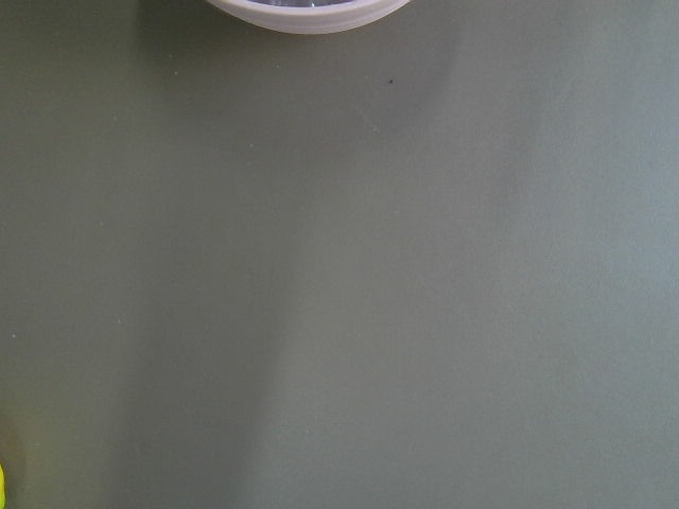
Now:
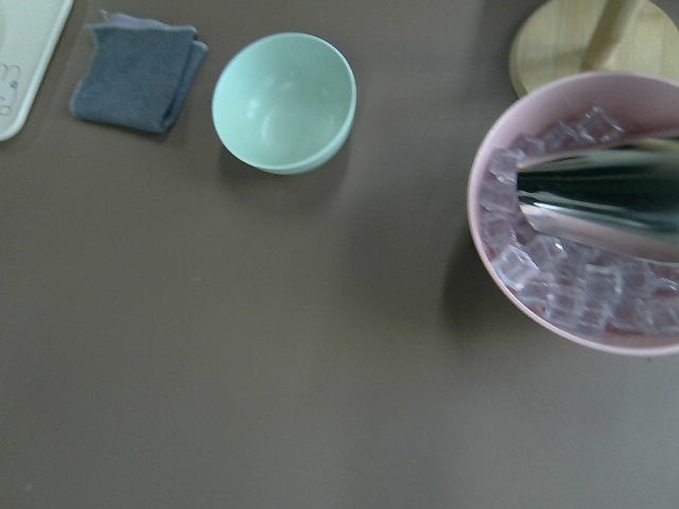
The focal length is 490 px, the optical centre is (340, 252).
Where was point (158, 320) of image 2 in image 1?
out of view
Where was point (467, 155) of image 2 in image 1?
out of view
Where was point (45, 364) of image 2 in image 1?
out of view
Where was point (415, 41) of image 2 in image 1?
out of view
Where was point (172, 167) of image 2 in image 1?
out of view
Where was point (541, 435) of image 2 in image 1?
[301, 206]
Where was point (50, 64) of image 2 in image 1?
out of view
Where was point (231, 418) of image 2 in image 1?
out of view
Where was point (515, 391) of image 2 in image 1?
[270, 156]
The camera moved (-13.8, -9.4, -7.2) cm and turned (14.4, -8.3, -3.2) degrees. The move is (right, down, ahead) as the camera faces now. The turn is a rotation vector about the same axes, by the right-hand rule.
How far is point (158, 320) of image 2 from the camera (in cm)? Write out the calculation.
Match in image 1: out of view, so can't triangulate
Depth ≈ 46.0 cm
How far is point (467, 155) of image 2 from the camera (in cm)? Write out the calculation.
Match in image 1: out of view, so can't triangulate
Depth ≈ 44.4 cm
